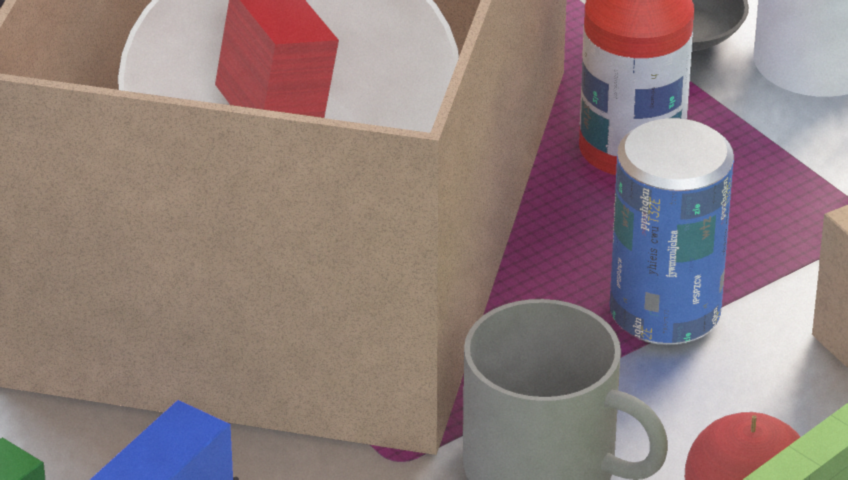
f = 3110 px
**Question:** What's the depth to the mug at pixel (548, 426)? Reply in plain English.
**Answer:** About 1.67 m from the camera.

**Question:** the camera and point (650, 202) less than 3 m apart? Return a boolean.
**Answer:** true

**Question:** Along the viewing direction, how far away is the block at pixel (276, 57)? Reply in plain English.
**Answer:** It's about 1.77 m away.

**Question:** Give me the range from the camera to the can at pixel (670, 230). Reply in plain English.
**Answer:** 1.76 m from the camera.

